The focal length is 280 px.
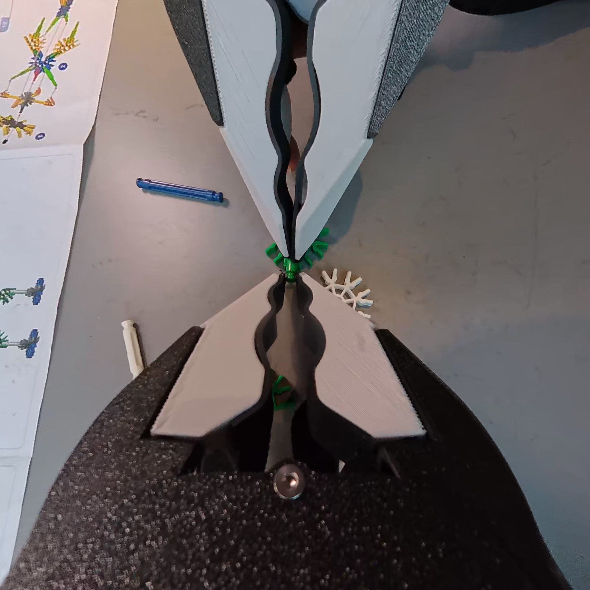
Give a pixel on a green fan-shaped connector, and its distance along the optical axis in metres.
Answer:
(316, 249), 0.157 metres

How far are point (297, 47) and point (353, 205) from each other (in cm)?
7.9

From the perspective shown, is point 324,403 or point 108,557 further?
point 324,403

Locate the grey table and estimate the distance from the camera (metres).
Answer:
(483, 224), 0.161 metres

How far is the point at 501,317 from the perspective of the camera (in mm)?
147

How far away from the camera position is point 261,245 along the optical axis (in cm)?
16.6

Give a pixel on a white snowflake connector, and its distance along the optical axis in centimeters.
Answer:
(348, 291), 15.1 centimeters

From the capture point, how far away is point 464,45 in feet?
0.639

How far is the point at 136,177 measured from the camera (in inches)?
7.21

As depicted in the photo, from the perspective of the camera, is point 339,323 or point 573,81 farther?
point 573,81

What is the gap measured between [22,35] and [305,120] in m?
0.235

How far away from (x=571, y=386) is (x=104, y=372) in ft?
0.795

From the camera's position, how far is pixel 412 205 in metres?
0.167

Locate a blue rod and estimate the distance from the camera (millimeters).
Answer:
(180, 190), 173 millimeters

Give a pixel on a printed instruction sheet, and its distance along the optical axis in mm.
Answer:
(17,224), 178 mm

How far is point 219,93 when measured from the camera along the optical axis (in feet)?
0.353

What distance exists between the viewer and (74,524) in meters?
0.048

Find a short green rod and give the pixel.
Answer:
[290, 271]

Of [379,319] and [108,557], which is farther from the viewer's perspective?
[379,319]

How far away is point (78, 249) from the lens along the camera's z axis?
0.564 ft

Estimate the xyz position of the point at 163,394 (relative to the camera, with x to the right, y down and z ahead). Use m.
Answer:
(-0.035, 0.026, 0.072)

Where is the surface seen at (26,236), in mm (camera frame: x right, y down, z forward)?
(-169, -36, 176)

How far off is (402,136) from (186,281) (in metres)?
0.162
